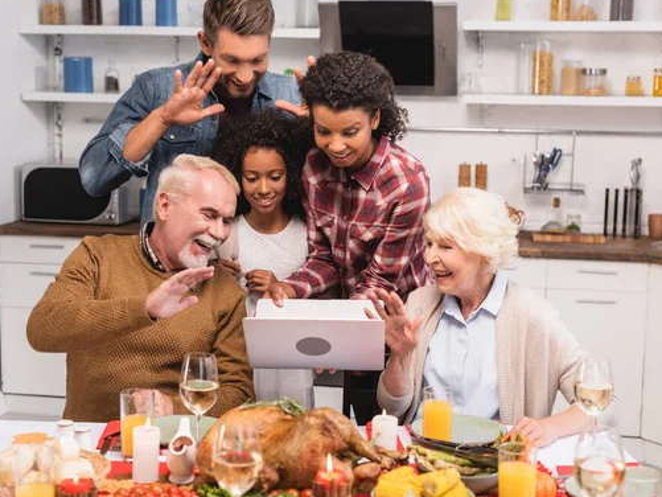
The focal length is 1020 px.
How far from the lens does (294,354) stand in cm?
230

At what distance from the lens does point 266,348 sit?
7.48ft

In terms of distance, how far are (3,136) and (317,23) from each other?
5.13 feet

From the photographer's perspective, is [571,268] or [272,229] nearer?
[272,229]

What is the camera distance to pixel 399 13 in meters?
4.48

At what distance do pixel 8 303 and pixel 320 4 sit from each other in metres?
1.98

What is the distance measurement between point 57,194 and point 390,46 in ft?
5.53

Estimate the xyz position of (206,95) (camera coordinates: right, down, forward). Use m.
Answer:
(-0.35, -0.43, 2.84)

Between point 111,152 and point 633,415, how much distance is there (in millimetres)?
2591

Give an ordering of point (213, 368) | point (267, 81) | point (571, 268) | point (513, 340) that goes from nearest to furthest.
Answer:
point (213, 368) < point (513, 340) < point (267, 81) < point (571, 268)

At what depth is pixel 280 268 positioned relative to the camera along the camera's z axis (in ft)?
9.40

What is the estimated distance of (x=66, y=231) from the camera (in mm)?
4616

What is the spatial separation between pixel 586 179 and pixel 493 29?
0.87m

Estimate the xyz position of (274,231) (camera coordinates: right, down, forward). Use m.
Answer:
(-0.16, -0.05, 2.87)

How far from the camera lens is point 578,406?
219cm

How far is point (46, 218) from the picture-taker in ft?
15.6

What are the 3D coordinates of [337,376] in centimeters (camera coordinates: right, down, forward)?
(2, 42, 340)

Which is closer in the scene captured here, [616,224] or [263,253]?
[263,253]

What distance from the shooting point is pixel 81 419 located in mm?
2594

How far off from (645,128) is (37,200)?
287cm

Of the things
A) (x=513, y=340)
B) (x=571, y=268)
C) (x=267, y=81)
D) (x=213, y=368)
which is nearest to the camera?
(x=213, y=368)

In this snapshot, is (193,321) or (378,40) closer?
(193,321)

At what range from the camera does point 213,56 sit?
273cm
